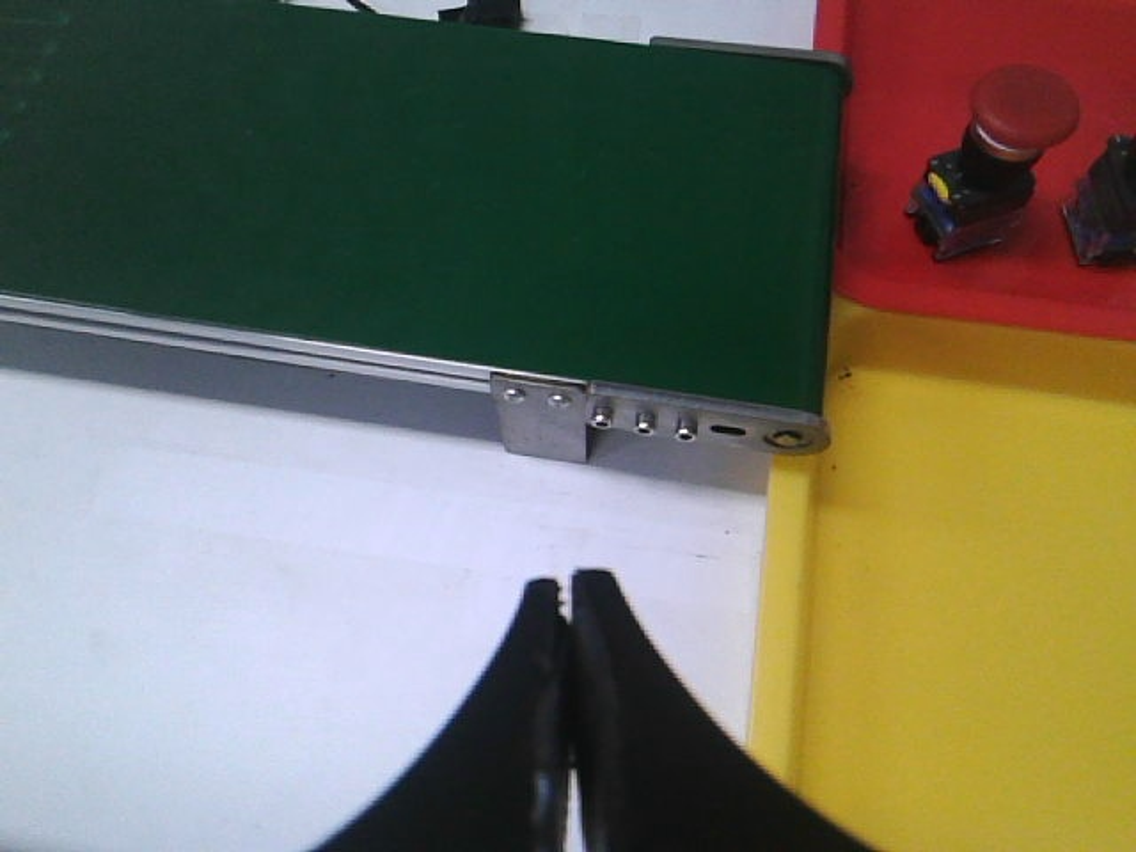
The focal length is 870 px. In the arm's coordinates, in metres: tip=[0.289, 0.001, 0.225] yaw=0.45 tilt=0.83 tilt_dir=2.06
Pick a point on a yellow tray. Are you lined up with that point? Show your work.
Yellow tray: pixel (945, 696)
Where the gripper would land, going straight down: (608, 773)
Offset right in the image: about 0.118 m
Offset up in the image: about 0.024 m
Image right, in the arm's axes = (cos(yaw), sin(yaw)) = (cos(0.45), sin(0.45)) = (0.900, 0.435)
Image up, in the arm's axes = (-sin(yaw), cos(yaw)) = (-0.435, 0.900)
Move = offset right * image right + offset up * image up = 0.118 * (0.900, 0.435) + 0.024 * (-0.435, 0.900) = (0.096, 0.073) m
Goal = tip + move = (0.289, 0.001) + (0.096, 0.073) = (0.385, 0.074) m
Distance to move = sqrt(0.096^2 + 0.073^2) = 0.121 m
Lined up (within 0.02 m)? 0.121 >= 0.02, so no
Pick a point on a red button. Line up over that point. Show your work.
Red button: pixel (1026, 107)
Where the gripper would land, going straight down: (608, 773)
Offset right in the image: about 0.157 m
Offset up in the image: about 0.211 m
Image right, in the arm's axes = (cos(yaw), sin(yaw)) = (cos(0.45), sin(0.45)) = (0.900, 0.435)
Image up, in the arm's axes = (-sin(yaw), cos(yaw)) = (-0.435, 0.900)
Move = offset right * image right + offset up * image up = 0.157 * (0.900, 0.435) + 0.211 * (-0.435, 0.900) = (0.050, 0.258) m
Goal = tip + move = (0.289, 0.001) + (0.050, 0.258) = (0.339, 0.259) m
Distance to move = sqrt(0.050^2 + 0.258^2) = 0.263 m
Lined up before moving (within 0.02 m)? 0.263 >= 0.02, so no
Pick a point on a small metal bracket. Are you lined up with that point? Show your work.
Small metal bracket: pixel (542, 416)
Where the gripper would land, going straight down: (608, 773)
Offset right in the image: about -0.019 m
Offset up in the image: about 0.113 m
Image right, in the arm's axes = (cos(yaw), sin(yaw)) = (cos(0.45), sin(0.45)) = (0.900, 0.435)
Image up, in the arm's axes = (-sin(yaw), cos(yaw)) = (-0.435, 0.900)
Move = offset right * image right + offset up * image up = -0.019 * (0.900, 0.435) + 0.113 * (-0.435, 0.900) = (-0.066, 0.093) m
Goal = tip + move = (0.289, 0.001) + (-0.066, 0.093) = (0.223, 0.094) m
Distance to move = sqrt((-0.066)^2 + 0.093^2) = 0.114 m
Lined up (within 0.02 m)? 0.114 >= 0.02, so no
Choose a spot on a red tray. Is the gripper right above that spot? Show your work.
Red tray: pixel (916, 54)
Where the gripper would land, going straight down: (608, 773)
Offset right in the image: about 0.161 m
Offset up in the image: about 0.319 m
Image right, in the arm's axes = (cos(yaw), sin(yaw)) = (cos(0.45), sin(0.45)) = (0.900, 0.435)
Image up, in the arm's axes = (-sin(yaw), cos(yaw)) = (-0.435, 0.900)
Move = offset right * image right + offset up * image up = 0.161 * (0.900, 0.435) + 0.319 * (-0.435, 0.900) = (0.006, 0.357) m
Goal = tip + move = (0.289, 0.001) + (0.006, 0.357) = (0.295, 0.358) m
Distance to move = sqrt(0.006^2 + 0.357^2) = 0.357 m
Lined up (within 0.02 m)? 0.357 >= 0.02, so no
